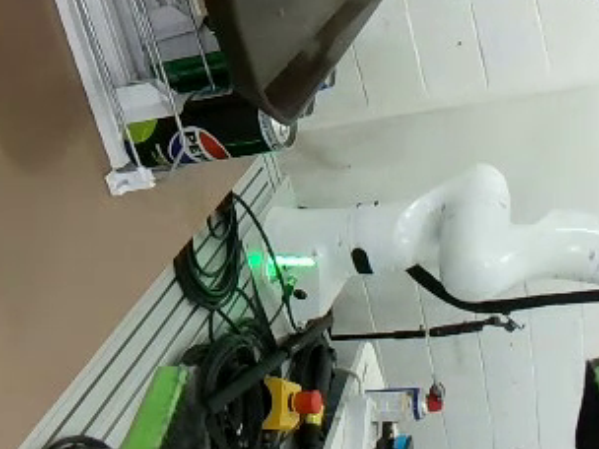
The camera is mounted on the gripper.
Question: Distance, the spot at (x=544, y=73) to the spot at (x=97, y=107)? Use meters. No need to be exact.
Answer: 1.64

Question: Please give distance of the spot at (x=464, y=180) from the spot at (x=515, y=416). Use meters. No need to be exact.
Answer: 1.76

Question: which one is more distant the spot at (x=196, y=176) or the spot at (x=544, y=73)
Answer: spot at (x=544, y=73)

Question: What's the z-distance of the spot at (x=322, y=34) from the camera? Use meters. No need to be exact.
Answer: 0.65

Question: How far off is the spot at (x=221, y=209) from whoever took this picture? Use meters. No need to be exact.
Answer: 1.04

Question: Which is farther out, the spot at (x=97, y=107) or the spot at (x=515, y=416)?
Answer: spot at (x=515, y=416)

